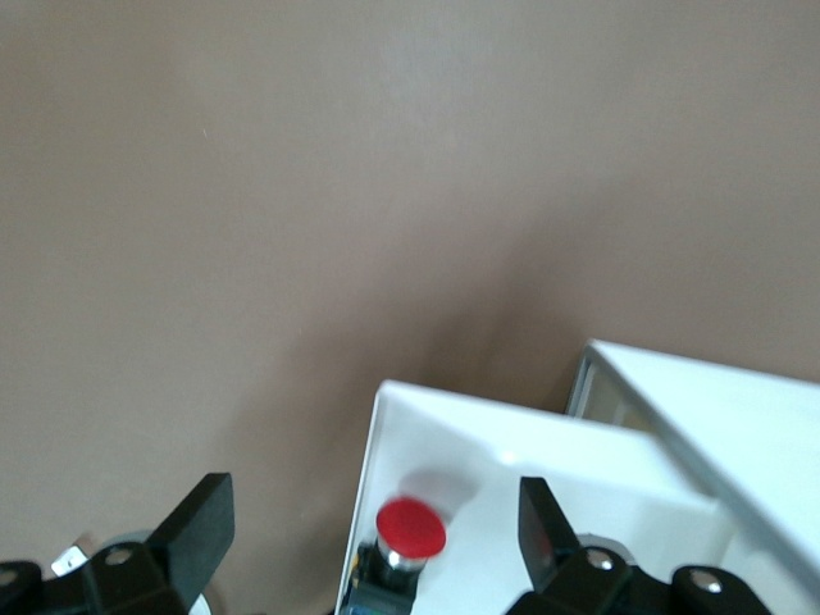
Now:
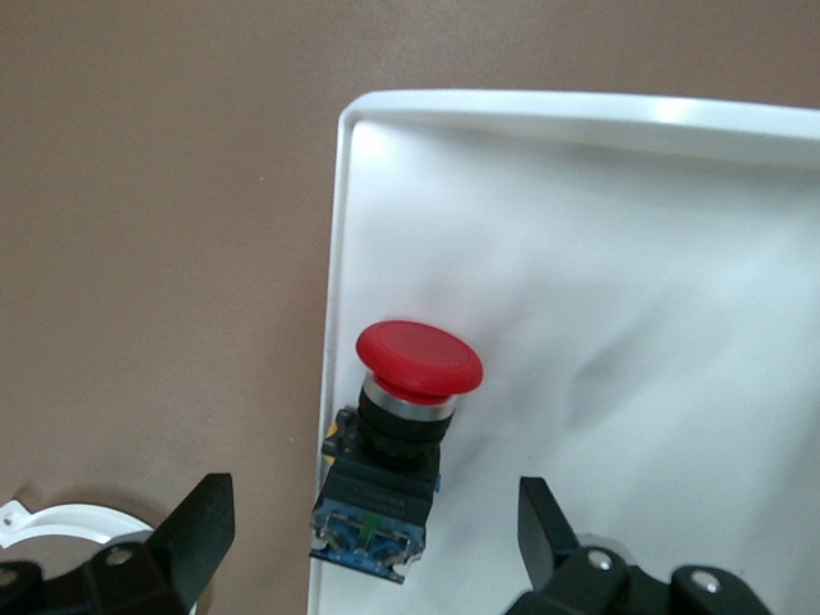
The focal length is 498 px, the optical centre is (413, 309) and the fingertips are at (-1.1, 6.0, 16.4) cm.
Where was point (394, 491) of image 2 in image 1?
[390, 602]
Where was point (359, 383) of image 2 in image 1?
[377, 537]
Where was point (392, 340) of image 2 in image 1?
[396, 519]
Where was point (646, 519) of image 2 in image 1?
out of view
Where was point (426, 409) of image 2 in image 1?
[409, 562]
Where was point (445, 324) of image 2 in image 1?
[432, 503]
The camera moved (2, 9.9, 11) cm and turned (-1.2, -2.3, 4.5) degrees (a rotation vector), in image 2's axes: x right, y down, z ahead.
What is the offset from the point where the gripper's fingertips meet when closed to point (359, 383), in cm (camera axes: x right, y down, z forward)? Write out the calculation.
Same point in image 1: (377, 537)
Lens distortion: small
With the camera's turn undone = (377, 537) rotated by (1.2, 2.3, -4.5) degrees = (415, 526)
Shift in y = 526 − 383 = 143 px
Pixels from centre = 526 − 309 = 217 px
Depth = (focal length × move down − pixels from centre × move ahead) / shift = (498 × 9.9 − 217 × 11) / 143 = (4930.2 − 2387) / 143 = 2543.2 / 143 = 17.8 cm
Right of the camera = (x − centre x) × depth / focal length = (359 − 413) × 17.8 / 498 = -1.9 cm
Down from the camera = (y − centre y) × depth / focal length = (383 − 309) × 17.8 / 498 = 2.6 cm
From the fingertips = (right, down, depth) − fingertips = (-1.9, 2.6, 17.8) − (-1.1, 6.0, 16.4) = (-0.8, -3.4, 1.4) cm
Would closing now pinch that exact spot? no
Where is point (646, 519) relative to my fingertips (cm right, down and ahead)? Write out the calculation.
Same point in image 1: out of view, so can't triangulate
Depth by eye ≈ 17.3 cm
Right of the camera = (x − centre x) × depth / focal length = (646 − 413) × 17.3 / 498 = 8.1 cm
Down from the camera = (y − centre y) × depth / focal length = (519 − 309) × 17.3 / 498 = 7.3 cm
From the fingertips = (right, down, depth) − fingertips = (8.1, 7.3, 17.3) − (-1.1, 6.0, 16.4) = (9.2, 1.3, 0.9) cm
Would closing now pinch that exact spot? no
